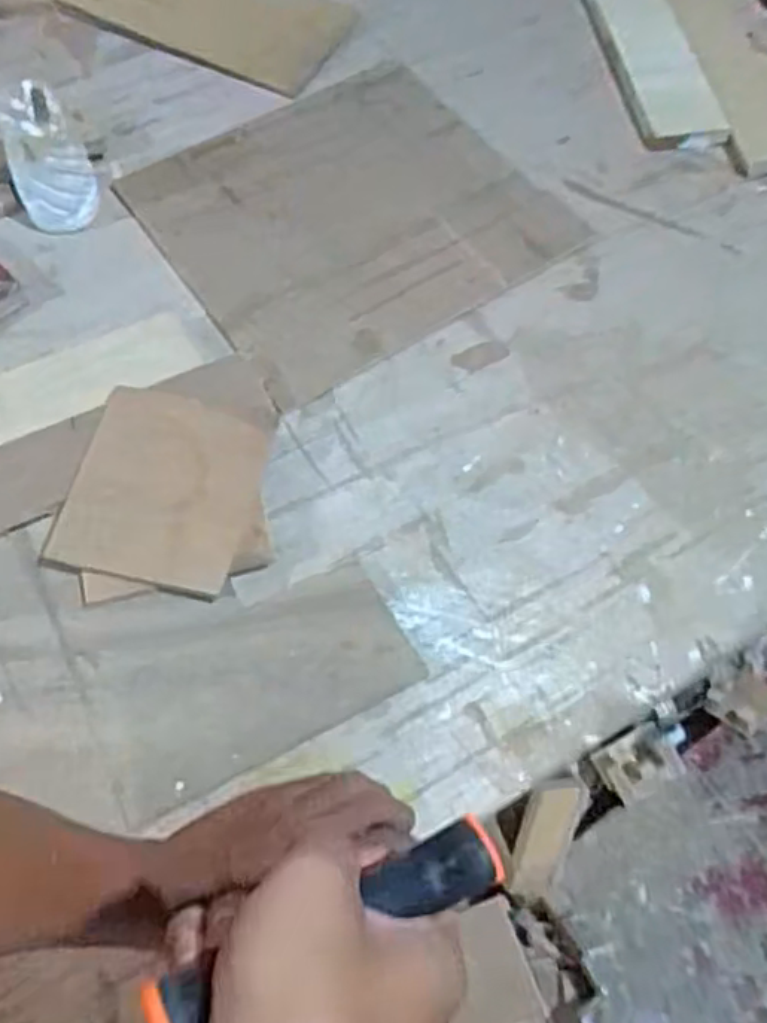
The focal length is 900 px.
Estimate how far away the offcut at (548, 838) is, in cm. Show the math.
Edges: (569, 778), (522, 895)
Actual size ≈ 14.3 cm
Apparent size = sqrt((569 - 522)^2 + (895 - 778)^2) = 126 px
Depth = focal length * actual size / apparent size = 900 * 14.3 / 126 = 102.1 cm
